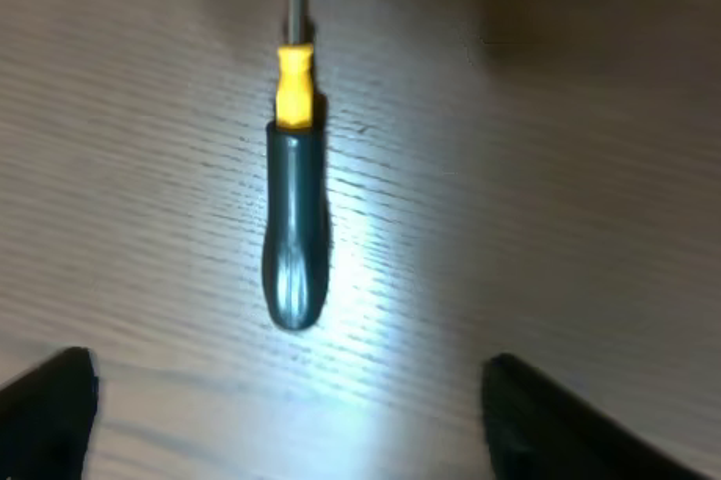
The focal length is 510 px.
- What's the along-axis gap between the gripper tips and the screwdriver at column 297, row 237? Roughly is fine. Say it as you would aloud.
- seven centimetres
